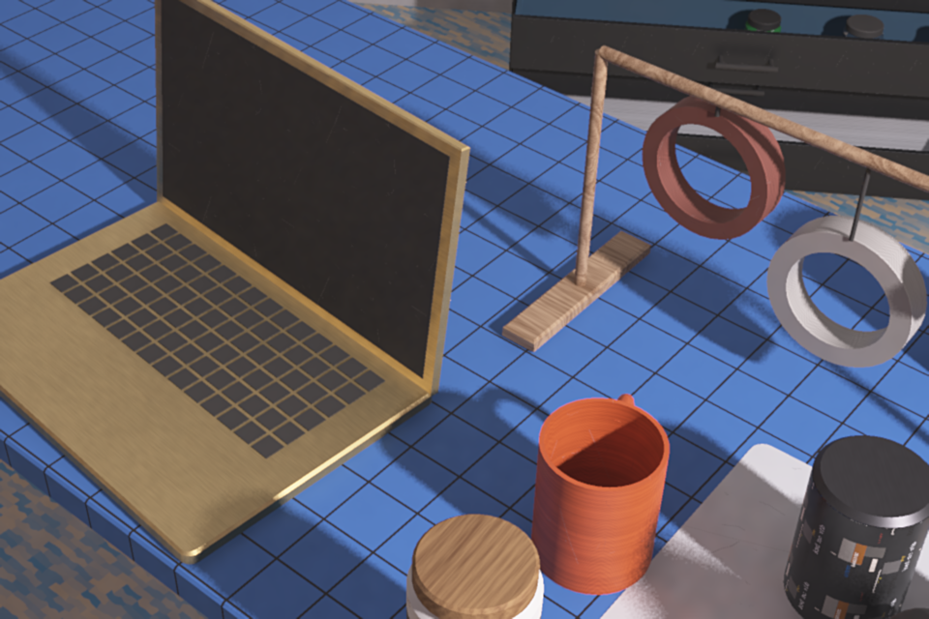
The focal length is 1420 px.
- Is the distance from the camera to the mug near (591, 518) greater than the distance to the laptop near (243, 289)? Write 1 for yes and 0 for no.
= 0
- What's the camera's distance to the point at (165, 552)? Report lengths in centimeters.
= 92
- Estimate, in the real 3D scene, the distance from the point at (157, 423) to the laptop near (243, 289). Report lengths in centimeters.
= 15
